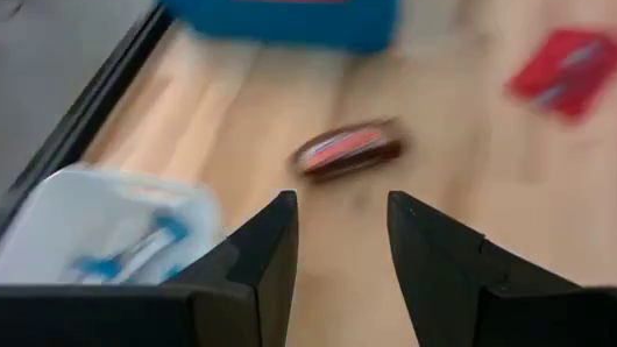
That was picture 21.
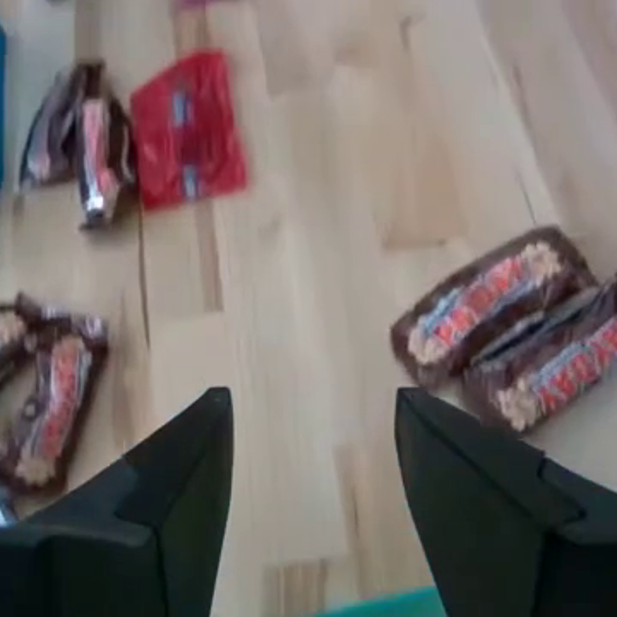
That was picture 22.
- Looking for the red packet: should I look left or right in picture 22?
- Left.
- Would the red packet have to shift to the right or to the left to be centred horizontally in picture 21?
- Left.
